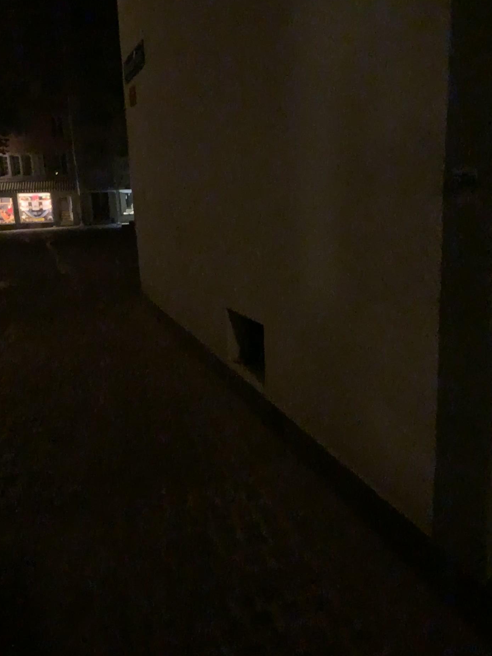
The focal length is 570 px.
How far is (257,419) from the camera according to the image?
3371mm

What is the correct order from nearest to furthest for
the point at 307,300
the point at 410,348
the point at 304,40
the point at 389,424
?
1. the point at 410,348
2. the point at 389,424
3. the point at 304,40
4. the point at 307,300

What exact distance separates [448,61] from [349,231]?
75cm

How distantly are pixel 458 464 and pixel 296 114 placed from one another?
162 cm

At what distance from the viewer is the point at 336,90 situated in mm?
2189

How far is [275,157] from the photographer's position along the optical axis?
278 cm

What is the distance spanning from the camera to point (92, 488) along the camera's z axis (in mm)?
2703

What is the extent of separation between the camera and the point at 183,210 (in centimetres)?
442

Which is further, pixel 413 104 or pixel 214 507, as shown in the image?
pixel 214 507

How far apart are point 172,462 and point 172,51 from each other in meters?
3.08

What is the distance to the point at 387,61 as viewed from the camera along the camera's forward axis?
6.17 feet

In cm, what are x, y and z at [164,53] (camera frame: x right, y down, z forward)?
(-65, -218, 444)

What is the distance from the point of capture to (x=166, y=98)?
4.53 meters

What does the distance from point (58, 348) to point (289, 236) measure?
293 cm

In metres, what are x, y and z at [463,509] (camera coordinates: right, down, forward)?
(0.69, 0.58, 1.81)

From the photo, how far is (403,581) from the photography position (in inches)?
80.4

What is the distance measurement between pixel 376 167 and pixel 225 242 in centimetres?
172

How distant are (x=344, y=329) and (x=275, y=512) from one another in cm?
84

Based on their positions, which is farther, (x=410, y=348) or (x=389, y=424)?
(x=389, y=424)

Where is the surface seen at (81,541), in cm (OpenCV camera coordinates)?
(-67, 87, 231)

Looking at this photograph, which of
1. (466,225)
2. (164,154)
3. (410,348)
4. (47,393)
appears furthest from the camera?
(164,154)

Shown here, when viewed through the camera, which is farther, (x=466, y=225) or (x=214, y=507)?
(x=214, y=507)

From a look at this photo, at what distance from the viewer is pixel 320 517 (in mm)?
2407
